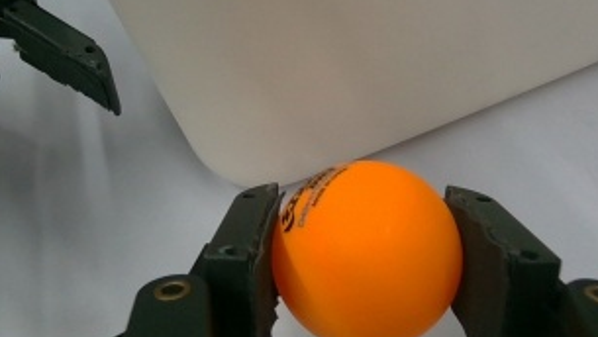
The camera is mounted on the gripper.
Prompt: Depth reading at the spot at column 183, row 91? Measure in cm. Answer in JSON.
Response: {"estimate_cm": 13.8}

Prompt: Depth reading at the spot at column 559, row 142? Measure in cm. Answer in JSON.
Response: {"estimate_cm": 18.5}

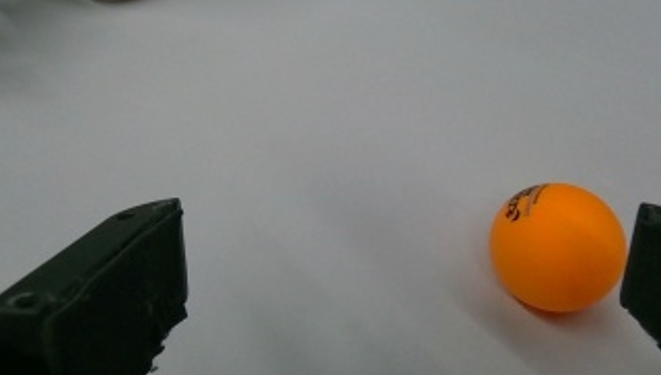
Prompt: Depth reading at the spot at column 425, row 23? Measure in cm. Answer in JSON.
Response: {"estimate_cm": 26.1}

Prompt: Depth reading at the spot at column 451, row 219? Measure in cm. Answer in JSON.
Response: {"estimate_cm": 17.2}

